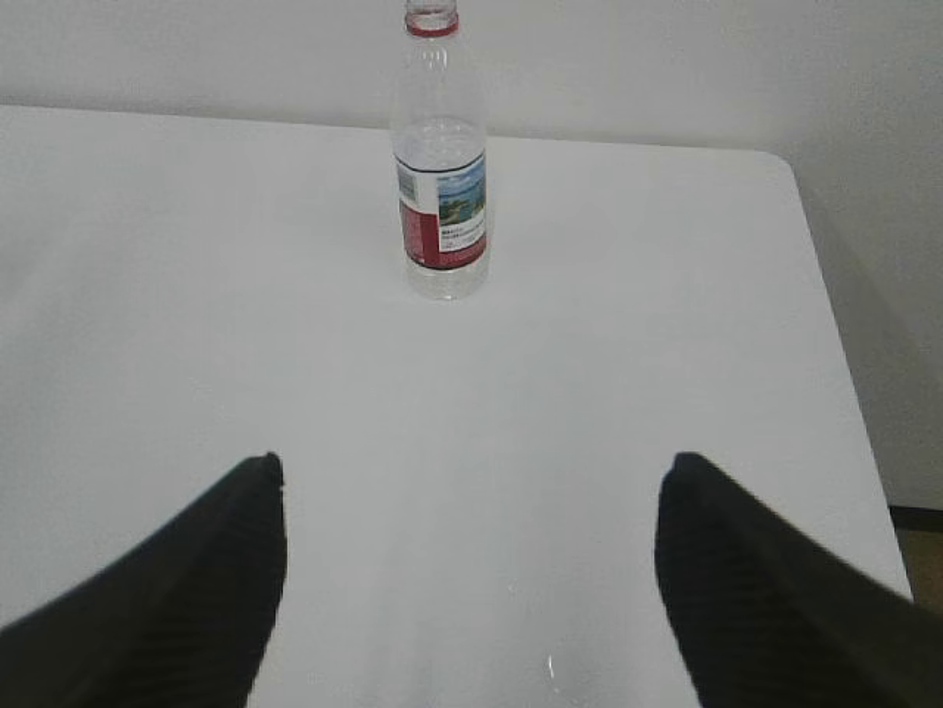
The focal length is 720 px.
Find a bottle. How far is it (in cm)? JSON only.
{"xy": [436, 121], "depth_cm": 45.1}
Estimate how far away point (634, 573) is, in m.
0.413
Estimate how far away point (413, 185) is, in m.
0.481
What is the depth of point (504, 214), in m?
0.626
